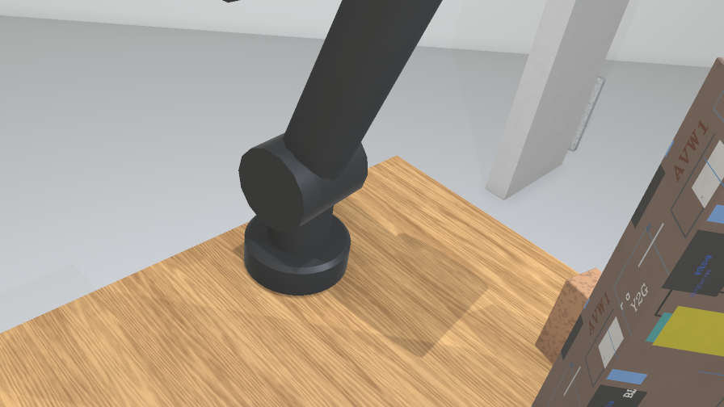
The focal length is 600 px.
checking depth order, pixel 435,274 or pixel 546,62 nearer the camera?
Pixel 435,274.
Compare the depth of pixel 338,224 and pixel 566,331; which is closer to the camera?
Pixel 566,331.
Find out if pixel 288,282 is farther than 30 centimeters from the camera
Yep.
